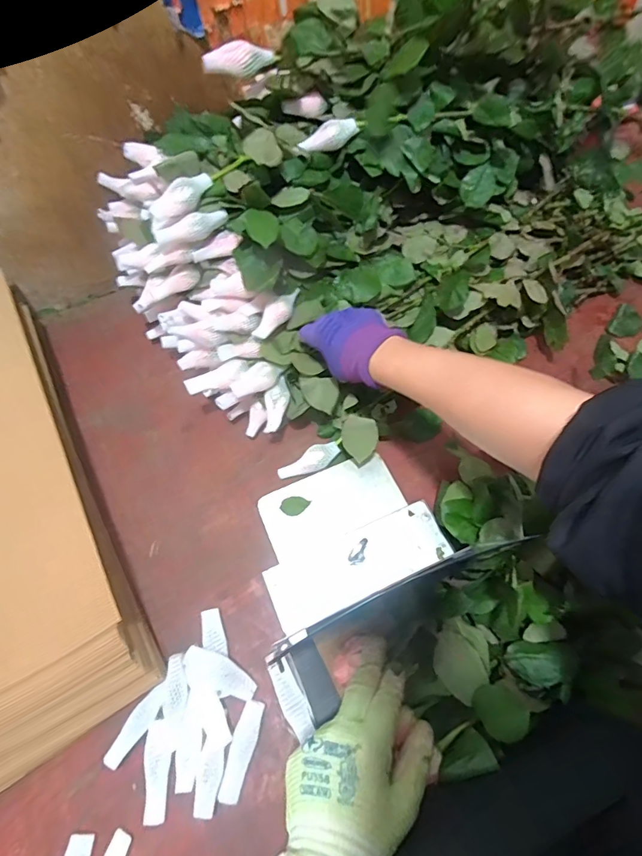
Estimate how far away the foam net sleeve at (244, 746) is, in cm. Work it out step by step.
Endpoints: (256, 701), (226, 805)
Physical span ≈ 11.1 cm
Apparent span = √((256 - 226)² + (805 - 701)²) = 108 px
Focal length ≈ 450 px
Distance from the camera = focal length × physical span / apparent span = 450 × 11.1 / 108 = 46.2 cm
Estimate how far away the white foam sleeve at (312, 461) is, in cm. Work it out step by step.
Endpoints: (281, 480), (335, 442)
Physical span ≈ 8.6 cm
Apparent span = √((335 - 281)² + (480 - 442)²) = 66 px
Distance from the camera = focal length × physical span / apparent span = 450 × 8.6 / 66 = 58.6 cm
